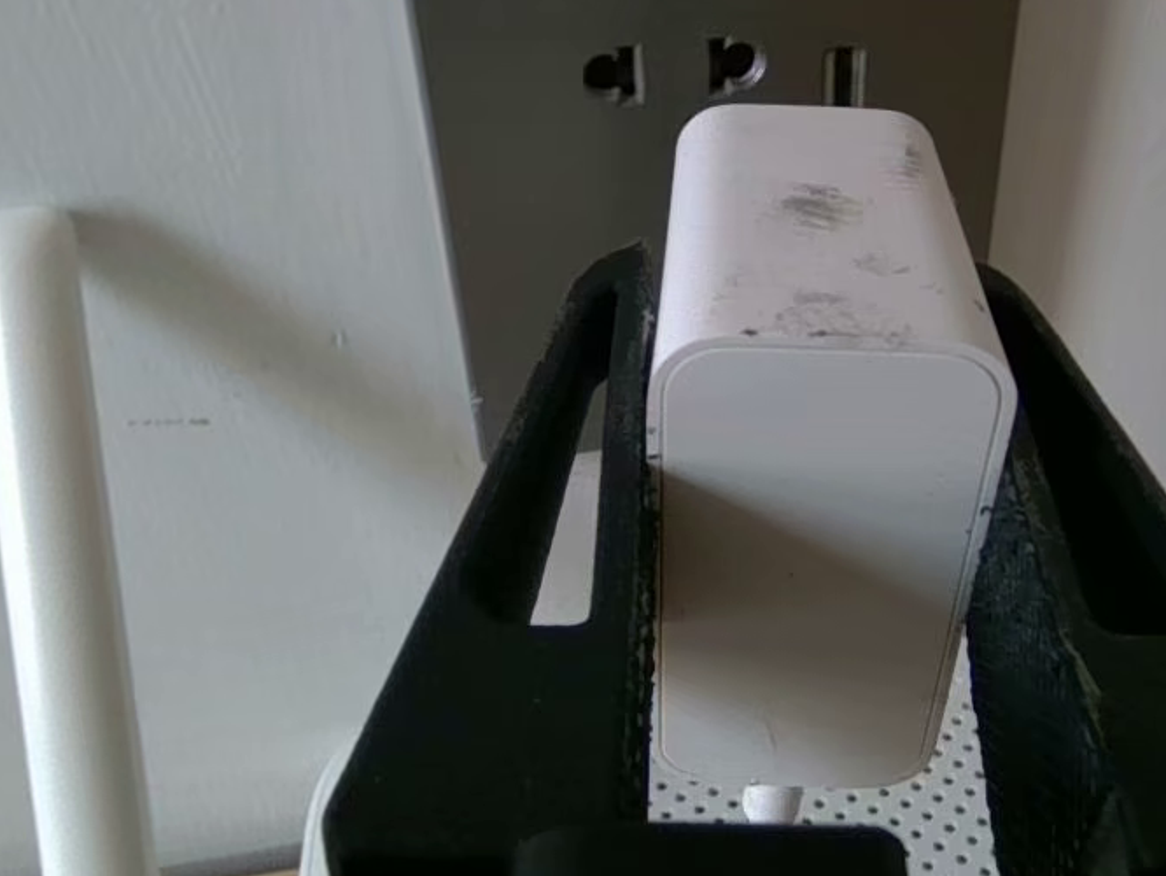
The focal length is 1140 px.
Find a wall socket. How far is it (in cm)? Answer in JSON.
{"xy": [603, 158], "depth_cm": 16.7}
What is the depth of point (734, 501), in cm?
9.9
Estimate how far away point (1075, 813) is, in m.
0.074
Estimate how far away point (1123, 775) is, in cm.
6.8
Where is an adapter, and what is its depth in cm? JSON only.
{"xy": [827, 459], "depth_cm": 9.6}
